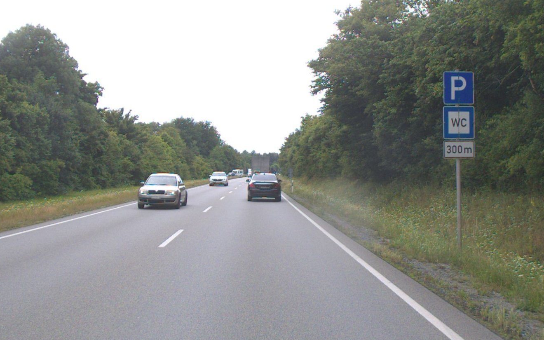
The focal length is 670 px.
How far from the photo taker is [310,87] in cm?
3945

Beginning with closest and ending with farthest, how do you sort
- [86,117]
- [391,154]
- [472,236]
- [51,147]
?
1. [472,236]
2. [391,154]
3. [51,147]
4. [86,117]

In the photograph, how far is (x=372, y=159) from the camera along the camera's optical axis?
35867mm

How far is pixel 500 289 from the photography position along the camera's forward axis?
369 inches

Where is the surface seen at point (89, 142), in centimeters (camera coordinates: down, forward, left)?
(-246, 6239, 1716)

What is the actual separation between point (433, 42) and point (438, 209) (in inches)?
215

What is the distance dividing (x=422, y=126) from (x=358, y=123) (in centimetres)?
778

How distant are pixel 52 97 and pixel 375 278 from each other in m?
46.6

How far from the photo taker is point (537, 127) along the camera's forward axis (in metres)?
17.2

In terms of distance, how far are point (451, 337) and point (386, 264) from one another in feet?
16.6

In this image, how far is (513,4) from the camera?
15.5 meters

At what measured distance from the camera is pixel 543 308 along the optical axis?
7.95 metres

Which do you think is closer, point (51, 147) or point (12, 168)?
point (12, 168)

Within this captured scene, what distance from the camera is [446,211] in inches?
825

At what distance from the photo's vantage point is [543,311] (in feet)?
25.8

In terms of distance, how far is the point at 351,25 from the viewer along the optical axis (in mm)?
35739

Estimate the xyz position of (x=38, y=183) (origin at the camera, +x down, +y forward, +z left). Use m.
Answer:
(0.90, 46.35, 16.34)

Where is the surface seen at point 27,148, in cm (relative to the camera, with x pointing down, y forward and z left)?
(-138, 4509, 1662)

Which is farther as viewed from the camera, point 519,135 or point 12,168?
point 12,168

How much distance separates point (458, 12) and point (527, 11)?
6.40 meters

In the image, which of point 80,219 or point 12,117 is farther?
point 12,117

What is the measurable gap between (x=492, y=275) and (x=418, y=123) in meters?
19.2

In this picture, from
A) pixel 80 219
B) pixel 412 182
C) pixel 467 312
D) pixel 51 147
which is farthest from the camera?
pixel 51 147
